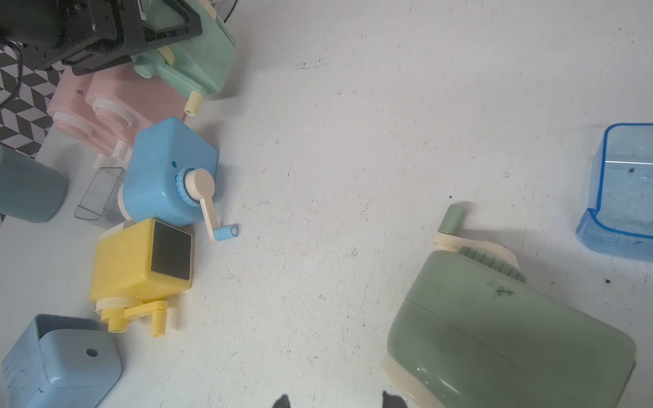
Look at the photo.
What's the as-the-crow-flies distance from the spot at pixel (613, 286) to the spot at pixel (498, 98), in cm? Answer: Roughly 12.7cm
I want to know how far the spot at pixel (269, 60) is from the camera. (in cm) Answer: Roughly 34.3cm
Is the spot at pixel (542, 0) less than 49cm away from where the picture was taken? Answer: Yes
